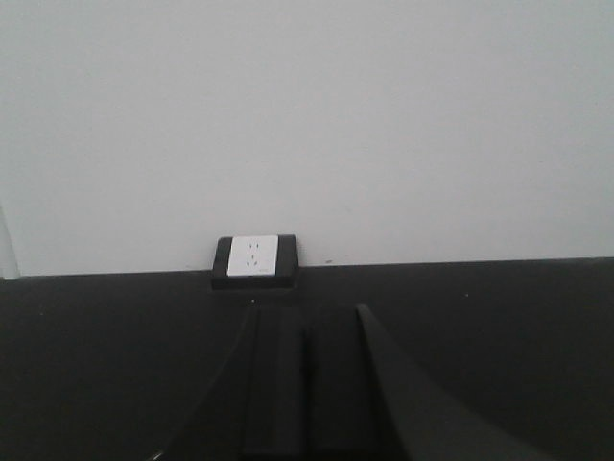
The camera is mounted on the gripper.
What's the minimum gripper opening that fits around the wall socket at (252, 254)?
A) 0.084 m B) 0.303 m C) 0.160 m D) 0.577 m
A
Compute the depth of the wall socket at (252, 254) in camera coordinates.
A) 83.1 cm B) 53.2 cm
A
